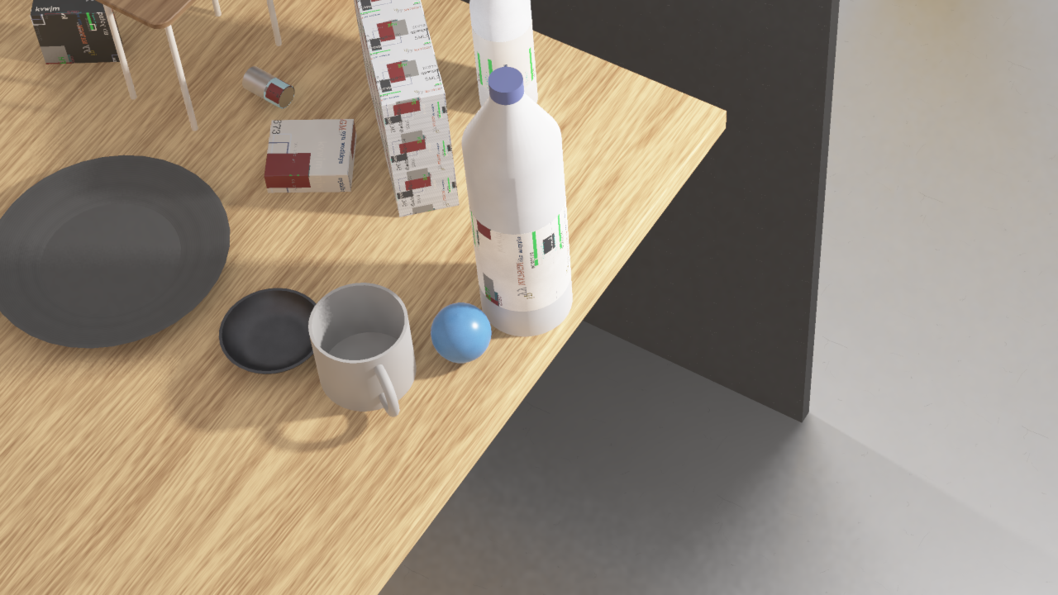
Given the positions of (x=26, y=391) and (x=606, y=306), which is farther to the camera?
(x=606, y=306)

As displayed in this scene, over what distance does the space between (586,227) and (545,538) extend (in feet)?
2.821

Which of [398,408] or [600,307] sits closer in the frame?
[398,408]

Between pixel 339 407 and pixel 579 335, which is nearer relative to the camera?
pixel 339 407

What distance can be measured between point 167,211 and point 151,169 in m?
0.051

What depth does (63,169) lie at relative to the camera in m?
2.269

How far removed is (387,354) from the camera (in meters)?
2.036

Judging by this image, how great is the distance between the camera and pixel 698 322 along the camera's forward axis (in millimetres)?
3026

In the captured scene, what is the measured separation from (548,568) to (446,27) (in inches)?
33.91

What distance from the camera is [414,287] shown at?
217.6cm

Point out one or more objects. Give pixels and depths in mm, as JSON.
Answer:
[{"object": "bowl", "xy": [268, 330], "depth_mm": 2149}, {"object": "plate", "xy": [110, 251], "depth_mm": 2220}]

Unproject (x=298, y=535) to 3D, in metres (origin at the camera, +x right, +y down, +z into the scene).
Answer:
(-0.206, 0.214, 2.013)

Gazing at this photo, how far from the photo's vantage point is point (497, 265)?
2.054 m

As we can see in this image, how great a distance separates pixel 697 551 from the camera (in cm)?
295.0

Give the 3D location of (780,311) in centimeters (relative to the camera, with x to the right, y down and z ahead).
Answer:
(32.5, 1.9, 289.8)

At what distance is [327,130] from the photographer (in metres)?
2.269

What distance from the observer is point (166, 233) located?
7.315 feet

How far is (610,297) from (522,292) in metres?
1.031
